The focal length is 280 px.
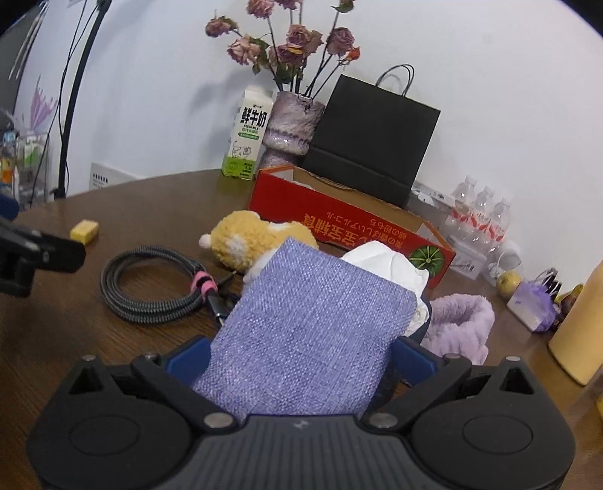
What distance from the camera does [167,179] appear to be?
0.475 m

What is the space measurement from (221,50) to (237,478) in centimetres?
99.7

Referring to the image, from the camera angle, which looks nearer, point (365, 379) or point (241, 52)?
point (365, 379)

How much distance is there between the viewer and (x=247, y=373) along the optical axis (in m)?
0.135

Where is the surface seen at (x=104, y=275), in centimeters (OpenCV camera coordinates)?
(-15.2, 0.2, 17.7)

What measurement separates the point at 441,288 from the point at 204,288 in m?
0.396

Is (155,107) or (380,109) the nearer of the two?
(380,109)

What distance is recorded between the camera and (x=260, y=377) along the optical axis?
0.134 metres

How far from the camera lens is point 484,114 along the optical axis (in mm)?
547

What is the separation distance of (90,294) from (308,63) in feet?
2.554

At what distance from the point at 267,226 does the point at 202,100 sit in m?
0.757

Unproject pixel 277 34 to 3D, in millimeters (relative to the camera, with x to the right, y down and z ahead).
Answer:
(-73, -699, 603)

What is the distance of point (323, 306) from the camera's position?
0.149m

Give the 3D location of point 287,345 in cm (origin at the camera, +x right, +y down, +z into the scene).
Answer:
(-0.8, 3.8, 14.4)

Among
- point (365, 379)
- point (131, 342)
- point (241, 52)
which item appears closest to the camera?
point (365, 379)

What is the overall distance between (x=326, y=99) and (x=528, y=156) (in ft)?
1.968

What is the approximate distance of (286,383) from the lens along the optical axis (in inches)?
5.20

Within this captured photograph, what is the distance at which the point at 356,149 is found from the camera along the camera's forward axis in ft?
1.937

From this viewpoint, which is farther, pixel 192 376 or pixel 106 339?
pixel 106 339

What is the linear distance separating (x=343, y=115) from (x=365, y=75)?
0.184 m

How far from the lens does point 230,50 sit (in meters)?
0.452

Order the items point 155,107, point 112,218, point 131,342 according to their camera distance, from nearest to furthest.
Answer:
point 131,342
point 112,218
point 155,107

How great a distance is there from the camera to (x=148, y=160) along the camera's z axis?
0.865m
